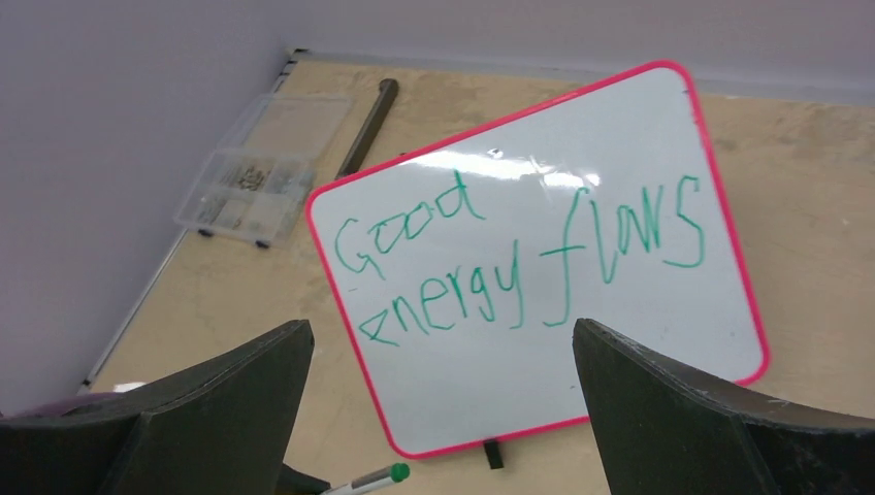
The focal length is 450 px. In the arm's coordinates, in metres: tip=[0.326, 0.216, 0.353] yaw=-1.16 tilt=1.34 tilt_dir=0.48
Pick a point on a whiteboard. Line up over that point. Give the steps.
Whiteboard: at (548, 222)
Spot straight below the gripper: (550, 444)
Offset right in the image ~ 0.032 m
Offset up in the image ~ 0.162 m
Image right, in the arm's axes = (cos(yaw), sin(yaw)) = (cos(-1.16), sin(-1.16)) = (0.399, -0.917)
Image up, in the arm's axes = (-sin(yaw), cos(yaw)) = (0.917, 0.399)
Move = offset right * image right + offset up * image up = 0.032 * (0.399, -0.917) + 0.162 * (0.917, 0.399) = (0.161, 0.035) m
Goal = tip + move = (0.326, 0.216) + (0.161, 0.035) = (0.487, 0.251) m
Distance to move = sqrt(0.161**2 + 0.035**2) = 0.165 m
Lined up to begin with (within 0.02 m)? 0.165 >= 0.02, so no
